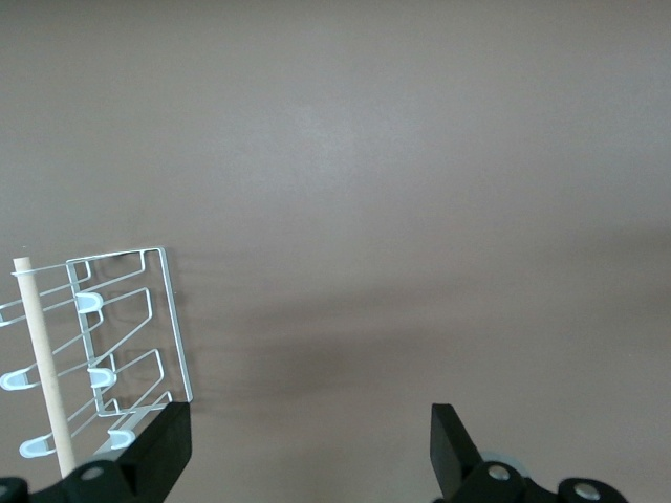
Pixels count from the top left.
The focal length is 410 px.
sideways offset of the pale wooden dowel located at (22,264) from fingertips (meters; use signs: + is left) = 0.28
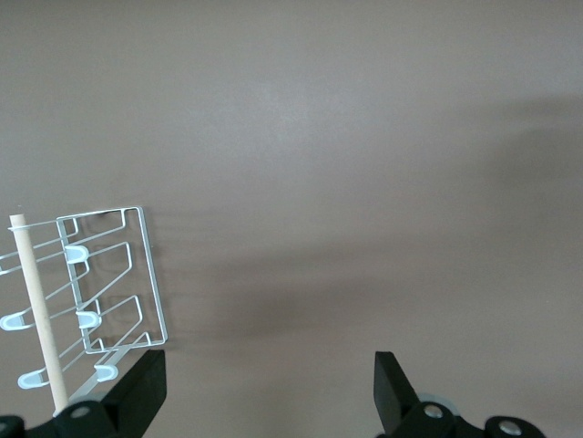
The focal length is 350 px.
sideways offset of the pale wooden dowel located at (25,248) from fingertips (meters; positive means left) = 0.27
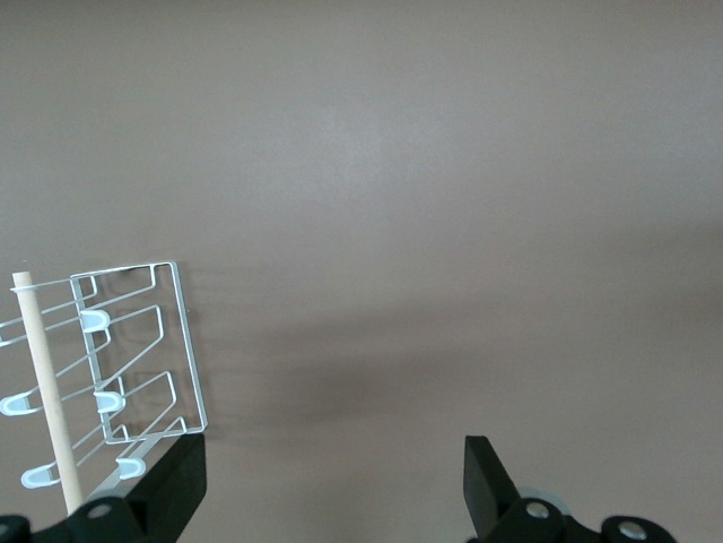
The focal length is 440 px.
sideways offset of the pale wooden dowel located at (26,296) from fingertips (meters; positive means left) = 0.27
